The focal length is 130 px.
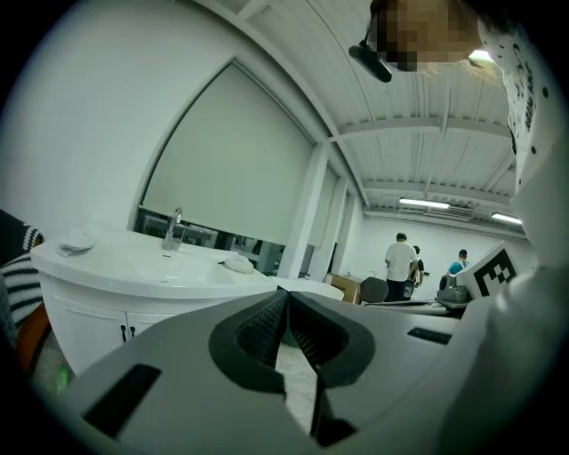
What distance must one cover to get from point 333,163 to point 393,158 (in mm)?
1138

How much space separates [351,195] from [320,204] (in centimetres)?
146.0

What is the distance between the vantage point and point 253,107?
106.0 cm

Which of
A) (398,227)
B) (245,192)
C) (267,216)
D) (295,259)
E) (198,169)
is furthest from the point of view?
(398,227)

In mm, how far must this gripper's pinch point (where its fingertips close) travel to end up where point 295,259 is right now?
1604

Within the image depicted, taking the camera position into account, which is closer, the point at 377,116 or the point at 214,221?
the point at 214,221

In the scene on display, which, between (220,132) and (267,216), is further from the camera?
(267,216)

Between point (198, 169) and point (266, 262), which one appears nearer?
point (198, 169)

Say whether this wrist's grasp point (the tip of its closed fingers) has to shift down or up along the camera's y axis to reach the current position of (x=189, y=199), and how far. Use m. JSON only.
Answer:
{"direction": "up", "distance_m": 0.250}

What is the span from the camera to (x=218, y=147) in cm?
93.7

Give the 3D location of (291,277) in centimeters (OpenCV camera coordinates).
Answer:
(7.1, 67.1, 166.4)

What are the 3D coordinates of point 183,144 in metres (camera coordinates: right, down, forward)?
(-0.739, -0.592, 0.743)

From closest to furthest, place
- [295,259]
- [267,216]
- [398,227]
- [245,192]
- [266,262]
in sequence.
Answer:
[245,192] < [267,216] < [295,259] < [266,262] < [398,227]

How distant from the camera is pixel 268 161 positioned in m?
1.32

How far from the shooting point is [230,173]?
3.482 ft

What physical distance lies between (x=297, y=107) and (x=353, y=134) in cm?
88.2

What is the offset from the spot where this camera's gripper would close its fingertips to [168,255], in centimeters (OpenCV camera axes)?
(-64.8, 10.9, 47.8)

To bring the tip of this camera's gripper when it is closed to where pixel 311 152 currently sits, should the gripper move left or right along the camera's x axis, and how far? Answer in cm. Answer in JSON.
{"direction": "right", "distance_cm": 38.0}

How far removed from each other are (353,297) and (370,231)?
2.67 m

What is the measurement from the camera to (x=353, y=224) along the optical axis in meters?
3.16

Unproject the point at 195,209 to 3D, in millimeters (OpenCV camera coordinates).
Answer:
(-689, -127, 906)

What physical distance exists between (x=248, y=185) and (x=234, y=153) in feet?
1.04

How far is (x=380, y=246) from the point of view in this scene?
3459 millimetres

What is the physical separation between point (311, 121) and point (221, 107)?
1.14 meters

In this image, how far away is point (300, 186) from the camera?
1772mm

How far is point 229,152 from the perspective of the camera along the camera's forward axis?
1015 millimetres

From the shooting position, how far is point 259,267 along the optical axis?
198.6cm
